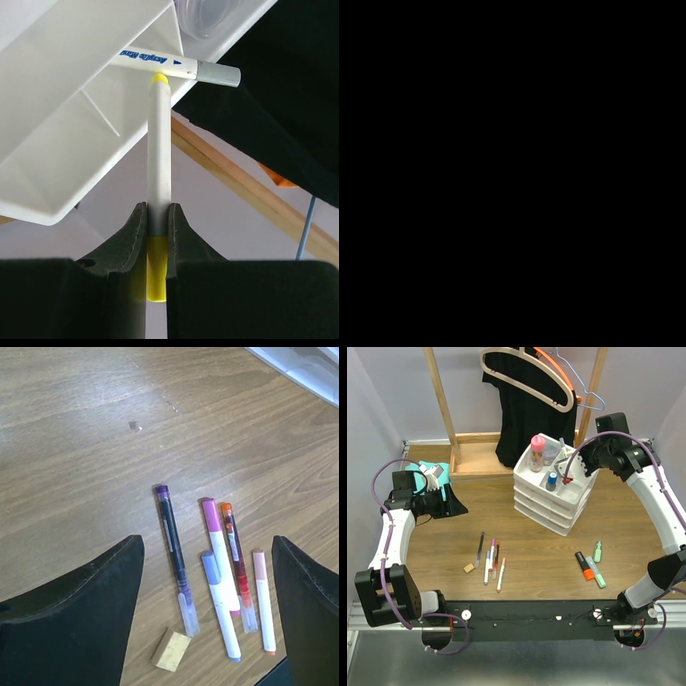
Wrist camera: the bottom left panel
- Compared to 1 cm, is the tan eraser seen at <171, 650> wider? Answer yes or no.
- Yes
